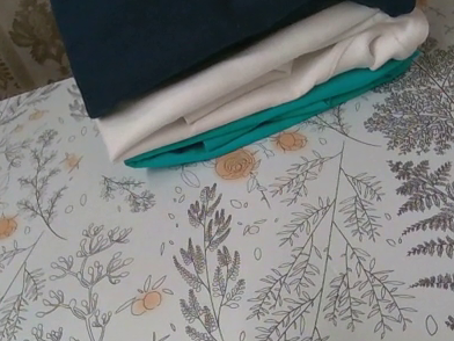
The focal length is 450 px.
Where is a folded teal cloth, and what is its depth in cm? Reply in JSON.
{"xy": [293, 113], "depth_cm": 29.9}
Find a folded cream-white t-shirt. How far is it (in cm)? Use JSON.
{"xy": [276, 70], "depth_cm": 27.9}
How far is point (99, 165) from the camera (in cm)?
32.9
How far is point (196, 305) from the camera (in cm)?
23.2
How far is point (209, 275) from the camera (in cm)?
24.2
